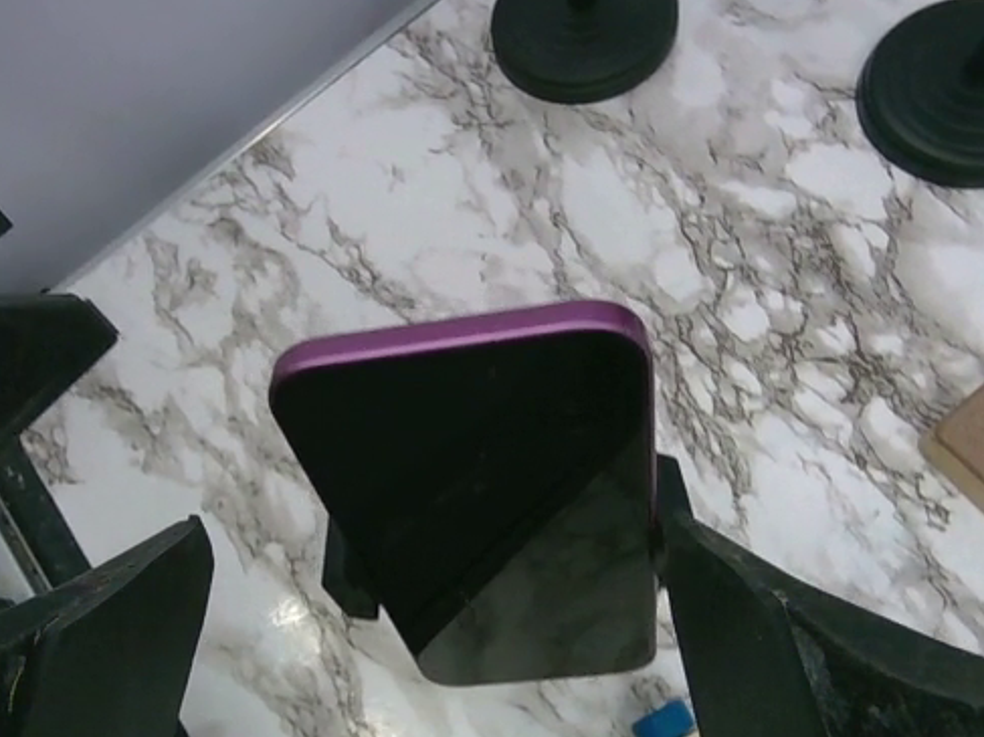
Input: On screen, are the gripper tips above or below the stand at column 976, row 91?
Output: below
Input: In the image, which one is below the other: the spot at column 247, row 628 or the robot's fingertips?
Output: the spot at column 247, row 628
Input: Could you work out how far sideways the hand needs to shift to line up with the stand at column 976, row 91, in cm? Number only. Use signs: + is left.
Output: -27.2
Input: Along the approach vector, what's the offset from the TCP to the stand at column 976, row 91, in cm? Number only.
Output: 31.5
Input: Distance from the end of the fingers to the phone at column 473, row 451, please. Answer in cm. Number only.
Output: 1.8
